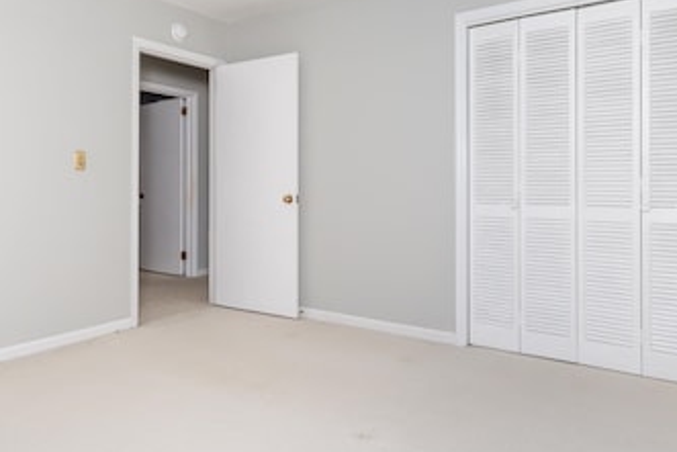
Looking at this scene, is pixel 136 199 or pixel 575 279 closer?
pixel 575 279

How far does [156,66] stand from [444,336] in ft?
12.3

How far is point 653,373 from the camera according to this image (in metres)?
3.06

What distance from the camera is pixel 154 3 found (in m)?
3.85

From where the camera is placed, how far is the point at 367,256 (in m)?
3.95

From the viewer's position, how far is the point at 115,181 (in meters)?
3.68

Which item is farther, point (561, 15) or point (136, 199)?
point (136, 199)

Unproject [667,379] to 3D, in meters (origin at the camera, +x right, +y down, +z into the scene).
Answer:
(1.67, 0.77, 3.03)

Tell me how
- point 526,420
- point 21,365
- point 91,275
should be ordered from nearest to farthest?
point 526,420 → point 21,365 → point 91,275

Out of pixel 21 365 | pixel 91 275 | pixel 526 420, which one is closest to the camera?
pixel 526 420

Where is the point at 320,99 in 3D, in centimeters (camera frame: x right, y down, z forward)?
(-16, -99, 408)

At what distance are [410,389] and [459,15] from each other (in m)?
2.29

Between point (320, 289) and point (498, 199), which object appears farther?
point (320, 289)

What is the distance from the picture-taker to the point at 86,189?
3.51m

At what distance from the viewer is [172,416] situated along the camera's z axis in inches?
95.6

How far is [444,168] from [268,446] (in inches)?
82.7

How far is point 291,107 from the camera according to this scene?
162 inches

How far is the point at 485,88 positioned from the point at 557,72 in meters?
0.42

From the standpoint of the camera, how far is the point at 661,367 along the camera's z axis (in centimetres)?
304

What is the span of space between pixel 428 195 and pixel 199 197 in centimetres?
332

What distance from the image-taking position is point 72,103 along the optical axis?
336 centimetres

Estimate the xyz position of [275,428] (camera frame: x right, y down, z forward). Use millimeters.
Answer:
(-281, 839, 2346)

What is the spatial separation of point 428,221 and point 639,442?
1.72 metres
